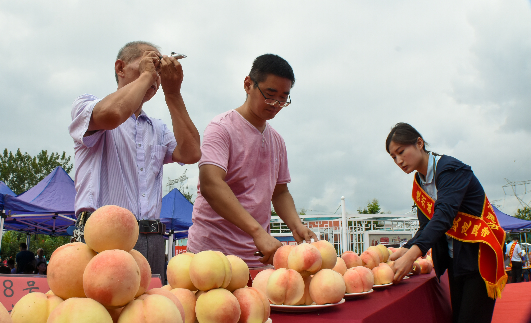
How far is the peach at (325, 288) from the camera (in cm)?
116.3
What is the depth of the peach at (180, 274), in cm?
90.7
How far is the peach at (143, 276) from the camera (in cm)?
66.1
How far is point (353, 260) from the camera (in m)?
1.774
